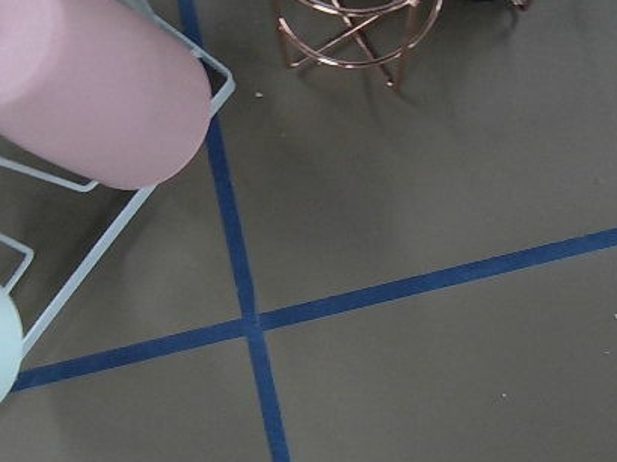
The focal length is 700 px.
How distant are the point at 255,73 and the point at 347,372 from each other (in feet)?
0.58

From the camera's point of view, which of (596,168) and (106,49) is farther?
(596,168)

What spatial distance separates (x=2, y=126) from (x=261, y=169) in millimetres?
163

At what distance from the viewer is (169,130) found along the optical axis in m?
0.31

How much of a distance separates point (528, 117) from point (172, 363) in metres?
0.24

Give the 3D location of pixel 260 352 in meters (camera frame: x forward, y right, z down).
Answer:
(0.386, -0.026, 0.067)

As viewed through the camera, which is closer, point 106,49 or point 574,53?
point 106,49

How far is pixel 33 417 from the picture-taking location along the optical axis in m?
0.39

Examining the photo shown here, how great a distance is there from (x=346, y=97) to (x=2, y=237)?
0.21 metres

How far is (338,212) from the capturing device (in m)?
0.39

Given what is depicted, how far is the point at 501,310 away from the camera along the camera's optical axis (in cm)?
38.3

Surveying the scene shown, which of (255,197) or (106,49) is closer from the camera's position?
(106,49)

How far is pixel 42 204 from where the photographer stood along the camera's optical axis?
0.40m

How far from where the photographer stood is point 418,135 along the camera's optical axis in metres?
0.40

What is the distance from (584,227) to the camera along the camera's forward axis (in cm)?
38.7

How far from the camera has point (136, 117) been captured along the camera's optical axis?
0.29 meters

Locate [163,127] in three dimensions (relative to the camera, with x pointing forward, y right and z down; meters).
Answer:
(0.305, -0.062, -0.044)

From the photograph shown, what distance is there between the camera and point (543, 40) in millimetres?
402

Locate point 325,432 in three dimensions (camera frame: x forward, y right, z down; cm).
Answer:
(37.9, 0.9, 10.9)

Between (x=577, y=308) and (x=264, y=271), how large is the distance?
0.17 meters

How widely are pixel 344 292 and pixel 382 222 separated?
0.145ft
